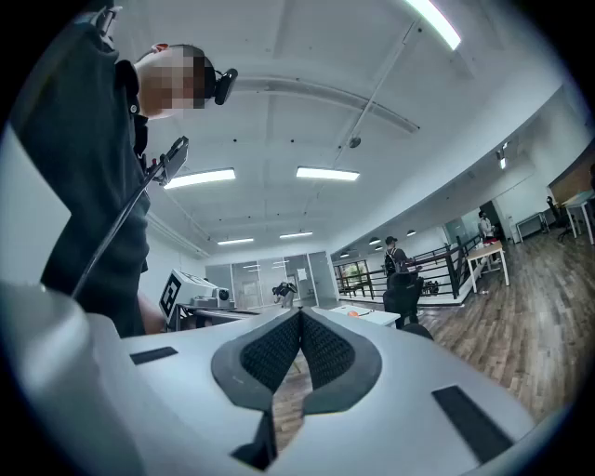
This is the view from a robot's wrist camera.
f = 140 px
From this vantage point, how far off is the point at (192,152)? A rough figure will do.
6 ft
depth check: the point at (227,184) vs the point at (252,133), which is farther
The point at (227,184)
does the camera sit more than 2 ft from the point at (188,178)
Reply YES or NO.
YES
What distance is the point at (408,292) from the camera at? A rough figure will do.
4 ft
Estimate the real-world distance between the point at (408,292) and the point at (374,163). A rough figure will do.
10 ft
